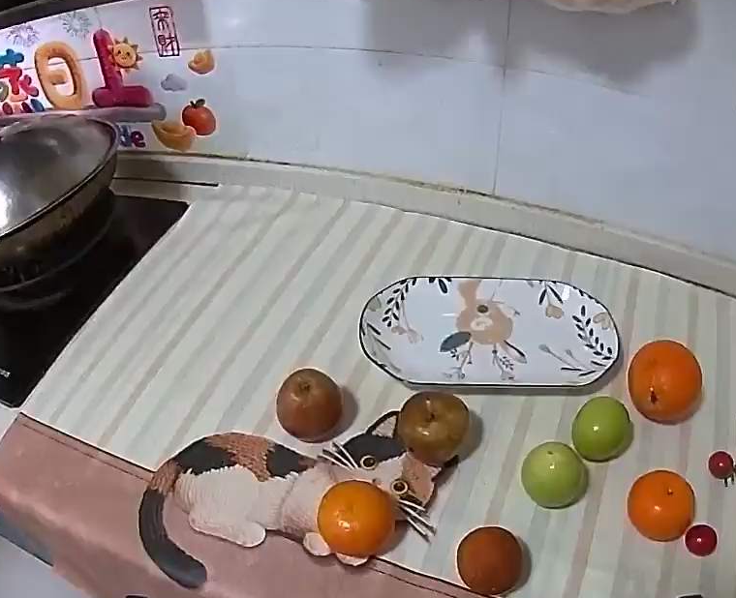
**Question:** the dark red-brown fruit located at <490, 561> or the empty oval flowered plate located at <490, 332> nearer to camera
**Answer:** the dark red-brown fruit

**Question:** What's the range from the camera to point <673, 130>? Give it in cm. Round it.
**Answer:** 60 cm

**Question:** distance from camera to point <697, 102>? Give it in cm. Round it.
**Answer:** 57 cm

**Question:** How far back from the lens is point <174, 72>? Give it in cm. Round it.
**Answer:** 81 cm

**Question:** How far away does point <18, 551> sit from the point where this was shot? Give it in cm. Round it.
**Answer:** 128 cm

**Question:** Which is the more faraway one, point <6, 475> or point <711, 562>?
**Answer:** point <6, 475>

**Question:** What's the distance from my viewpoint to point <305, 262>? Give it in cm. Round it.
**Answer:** 76 cm

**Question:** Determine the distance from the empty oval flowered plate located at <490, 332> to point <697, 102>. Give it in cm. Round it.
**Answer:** 36 cm

